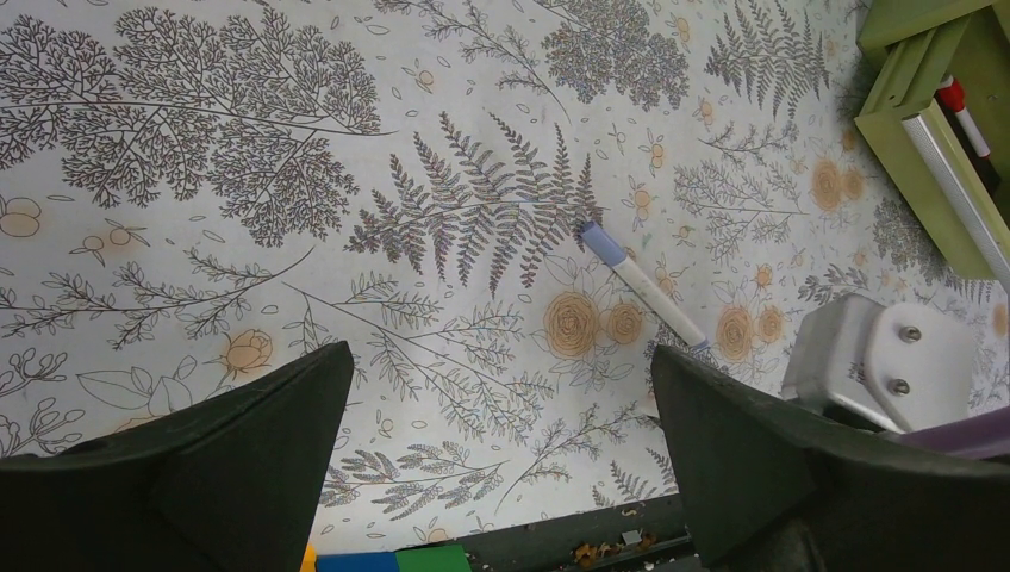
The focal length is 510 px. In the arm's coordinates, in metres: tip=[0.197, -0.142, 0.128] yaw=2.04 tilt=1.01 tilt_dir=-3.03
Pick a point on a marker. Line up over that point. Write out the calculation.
Marker: pixel (615, 256)
Where the gripper would land: (386, 338)
Gap right in the image ≈ 0.134 m
Gap up in the image ≈ 0.048 m
Image right, in the arm's axes = (cos(yaw), sin(yaw)) = (cos(2.04), sin(2.04)) = (-0.452, 0.892)
Image up, in the arm's axes = (-sin(yaw), cos(yaw)) = (-0.892, -0.452)
Move = gap right × image right + gap up × image up = 0.134 × (-0.452, 0.892) + 0.048 × (-0.892, -0.452) = (-0.103, 0.098) m
New position = tip + move = (0.197, -0.142) + (-0.103, 0.098) = (0.094, -0.044) m
Distance to move = √((-0.103)² + 0.098²) = 0.142 m
Lined up before the move (within 0.02 m)? 0.142 ≥ 0.02, so no
